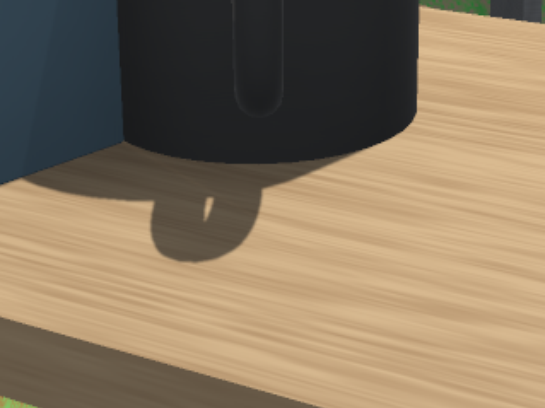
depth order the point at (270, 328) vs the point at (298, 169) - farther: the point at (298, 169)
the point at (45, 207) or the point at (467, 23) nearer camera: the point at (45, 207)
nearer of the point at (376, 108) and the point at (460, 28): the point at (376, 108)
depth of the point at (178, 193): 332 mm
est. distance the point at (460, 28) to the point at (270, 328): 188 mm
